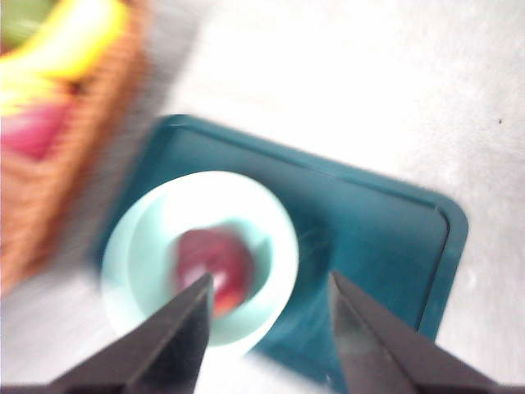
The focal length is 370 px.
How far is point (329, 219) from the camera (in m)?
0.281
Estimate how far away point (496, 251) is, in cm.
25.6
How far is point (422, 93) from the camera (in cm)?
29.8
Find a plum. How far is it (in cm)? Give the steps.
Pixel: (214, 250)
Edge pixels: (178, 241), (248, 291)
Apparent size = √((248 − 178)² + (291 − 241)²) = 86 px
Real size ≈ 5.7 cm
Depth = focal length × real size ÷ apparent size = 370 × 5.7 ÷ 86 = 24.5 cm
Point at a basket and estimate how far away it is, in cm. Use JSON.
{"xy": [38, 189], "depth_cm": 26.4}
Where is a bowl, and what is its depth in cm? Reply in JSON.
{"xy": [208, 199], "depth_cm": 27.6}
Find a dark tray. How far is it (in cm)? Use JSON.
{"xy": [392, 234], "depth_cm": 26.9}
